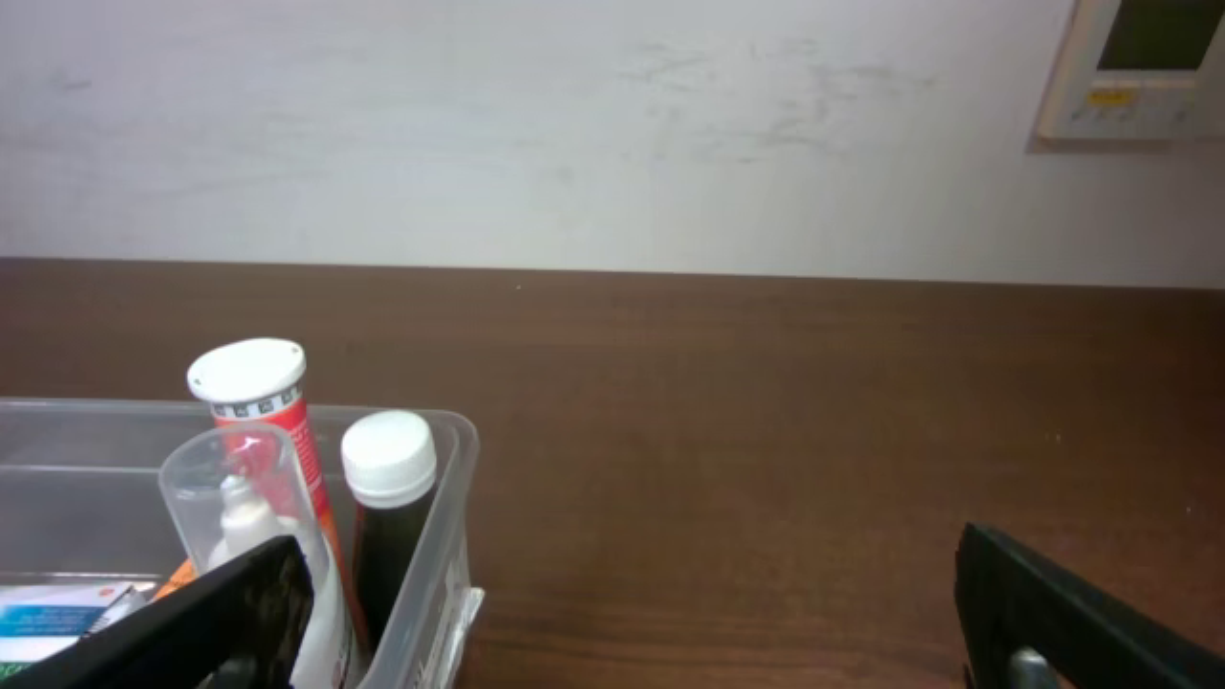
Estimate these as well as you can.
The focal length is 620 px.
### Calculate the distance from the white cap at (389, 458) to the container at (87, 527). In m, please.
0.223 metres

### Estimate the distance between the camera and the white cap at (389, 458). In m, please.
0.203 metres

### The white cap at (389, 458): how wide (m)?
0.028 metres

